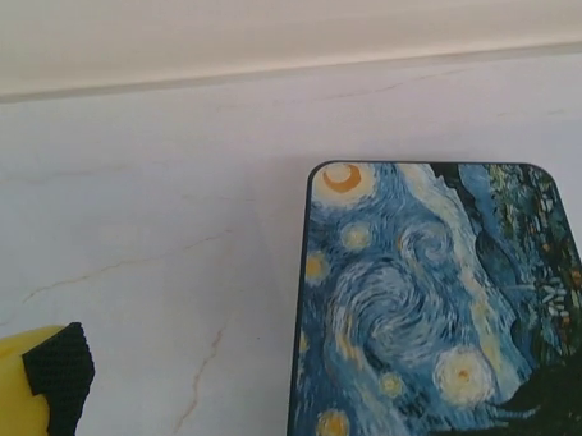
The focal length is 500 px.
The axial distance from the jaws to the tin at column 441, row 304 is ten centimetres.
Horizontally, the tin at column 441, row 304 is offset from the gripper to the right.
